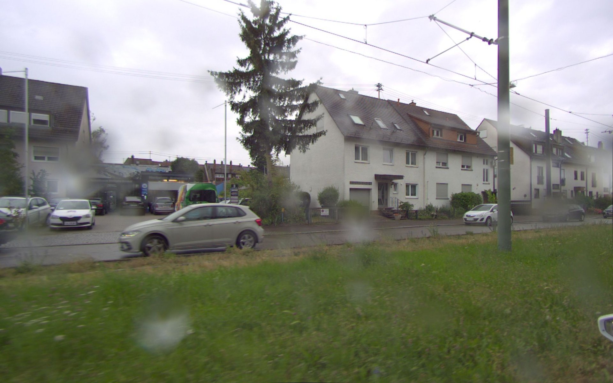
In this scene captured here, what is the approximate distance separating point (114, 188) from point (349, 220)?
79.1 feet

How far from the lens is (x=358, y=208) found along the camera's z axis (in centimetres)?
2214

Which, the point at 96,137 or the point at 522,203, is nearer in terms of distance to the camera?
the point at 522,203

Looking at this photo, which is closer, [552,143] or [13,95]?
[13,95]

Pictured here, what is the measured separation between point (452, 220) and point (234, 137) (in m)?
16.8

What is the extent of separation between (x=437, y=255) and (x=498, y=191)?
265cm

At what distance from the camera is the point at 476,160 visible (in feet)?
110

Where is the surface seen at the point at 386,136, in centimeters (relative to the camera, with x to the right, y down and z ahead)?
(669, -470, 2696)

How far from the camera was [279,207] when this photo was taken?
19.2 metres

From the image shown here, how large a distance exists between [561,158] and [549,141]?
9.25 feet

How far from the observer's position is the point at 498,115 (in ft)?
24.9

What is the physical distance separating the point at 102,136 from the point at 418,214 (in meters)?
44.5

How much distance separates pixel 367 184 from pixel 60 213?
2020 cm

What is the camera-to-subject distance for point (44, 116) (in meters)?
29.8

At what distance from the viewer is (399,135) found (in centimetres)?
2821

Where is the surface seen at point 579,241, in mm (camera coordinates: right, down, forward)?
(6768, 1150, 7855)

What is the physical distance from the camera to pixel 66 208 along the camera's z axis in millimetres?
15432

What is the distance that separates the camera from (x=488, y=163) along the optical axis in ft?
114

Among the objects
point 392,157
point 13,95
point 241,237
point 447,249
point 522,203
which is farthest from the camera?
point 522,203

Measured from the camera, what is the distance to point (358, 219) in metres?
22.0

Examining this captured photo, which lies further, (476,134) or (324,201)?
(476,134)

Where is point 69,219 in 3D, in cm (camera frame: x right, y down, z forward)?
(-1141, 118, 1501)

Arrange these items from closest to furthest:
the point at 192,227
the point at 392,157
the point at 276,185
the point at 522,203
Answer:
1. the point at 192,227
2. the point at 276,185
3. the point at 392,157
4. the point at 522,203
